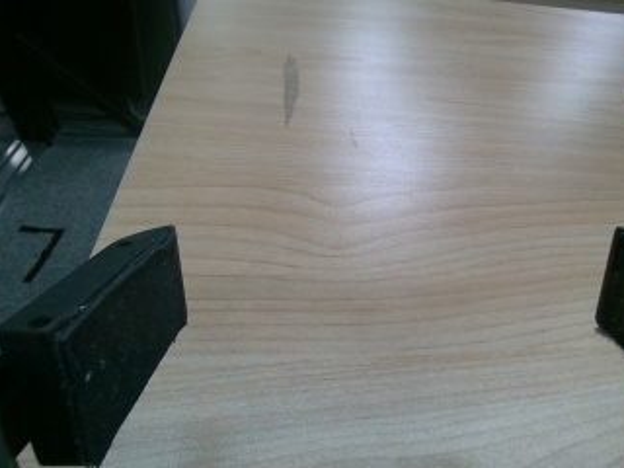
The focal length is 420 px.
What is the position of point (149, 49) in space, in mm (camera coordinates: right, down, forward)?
(-389, -443, 1047)

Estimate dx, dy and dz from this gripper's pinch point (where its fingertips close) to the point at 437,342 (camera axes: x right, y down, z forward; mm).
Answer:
(23, 34, 29)

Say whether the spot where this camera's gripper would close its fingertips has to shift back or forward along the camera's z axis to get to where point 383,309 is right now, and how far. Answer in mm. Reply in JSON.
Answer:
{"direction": "forward", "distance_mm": 37}

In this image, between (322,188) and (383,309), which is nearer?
(383,309)

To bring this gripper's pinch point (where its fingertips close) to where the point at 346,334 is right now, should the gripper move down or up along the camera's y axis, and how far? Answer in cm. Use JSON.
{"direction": "down", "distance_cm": 3.1}

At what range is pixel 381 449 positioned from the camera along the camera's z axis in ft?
0.374

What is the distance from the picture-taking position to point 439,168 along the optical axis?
21.1 cm

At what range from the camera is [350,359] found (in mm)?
133

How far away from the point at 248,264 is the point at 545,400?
109 mm

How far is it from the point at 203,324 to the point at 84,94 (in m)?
1.206

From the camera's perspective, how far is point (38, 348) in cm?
5.9

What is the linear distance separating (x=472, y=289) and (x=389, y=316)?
3.6 centimetres

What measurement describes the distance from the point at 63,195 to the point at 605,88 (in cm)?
113.3

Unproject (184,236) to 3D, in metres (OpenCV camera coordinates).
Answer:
(-0.049, 0.001, 0.167)

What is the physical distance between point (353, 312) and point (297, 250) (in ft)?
0.114

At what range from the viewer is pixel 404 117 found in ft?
0.801

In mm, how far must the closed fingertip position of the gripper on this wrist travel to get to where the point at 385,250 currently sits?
59

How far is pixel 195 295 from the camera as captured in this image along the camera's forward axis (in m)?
0.148

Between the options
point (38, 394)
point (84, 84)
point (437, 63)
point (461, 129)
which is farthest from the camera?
point (84, 84)

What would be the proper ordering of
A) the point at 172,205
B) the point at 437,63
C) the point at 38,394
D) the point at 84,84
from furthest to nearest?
the point at 84,84 → the point at 437,63 → the point at 172,205 → the point at 38,394

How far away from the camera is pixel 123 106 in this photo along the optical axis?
3.987 feet

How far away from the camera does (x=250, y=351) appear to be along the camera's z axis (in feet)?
0.439

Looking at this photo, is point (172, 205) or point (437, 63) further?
point (437, 63)

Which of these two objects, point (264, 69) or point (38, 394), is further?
point (264, 69)

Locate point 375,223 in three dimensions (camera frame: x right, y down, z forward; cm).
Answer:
(2.7, -0.5, 17.9)

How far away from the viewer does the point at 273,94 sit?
9.91 inches

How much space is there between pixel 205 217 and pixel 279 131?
73 mm
